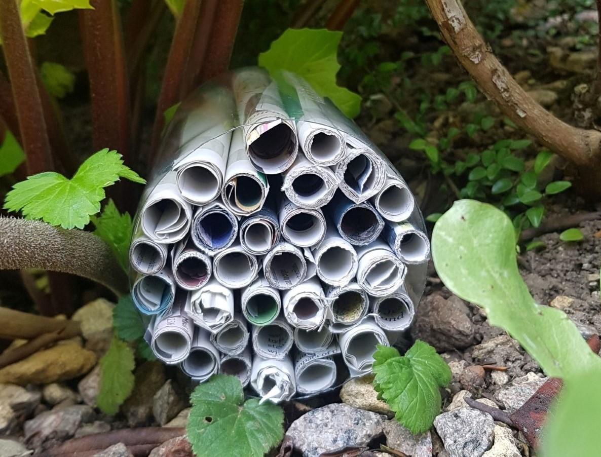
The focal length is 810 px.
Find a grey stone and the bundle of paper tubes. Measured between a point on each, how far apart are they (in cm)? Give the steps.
Grey stone: pixel (57, 424), depth ≈ 27.8 cm
Bundle of paper tubes: pixel (274, 240), depth ≈ 26.1 cm
Offset in the image plane ≈ 9.9 cm
Depth offset = 27.8 − 26.1 = 1.7 cm
Total distance = √(offset in the image plane² + depth offset²) = √(9.9² + 1.7²) = 10.0 cm
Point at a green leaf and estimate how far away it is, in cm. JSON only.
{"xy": [69, 192], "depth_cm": 24.7}
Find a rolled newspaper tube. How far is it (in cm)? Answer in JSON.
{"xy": [264, 122], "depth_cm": 25.3}
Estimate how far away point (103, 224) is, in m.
0.291
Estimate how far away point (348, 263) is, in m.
0.267
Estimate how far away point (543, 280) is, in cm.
30.9
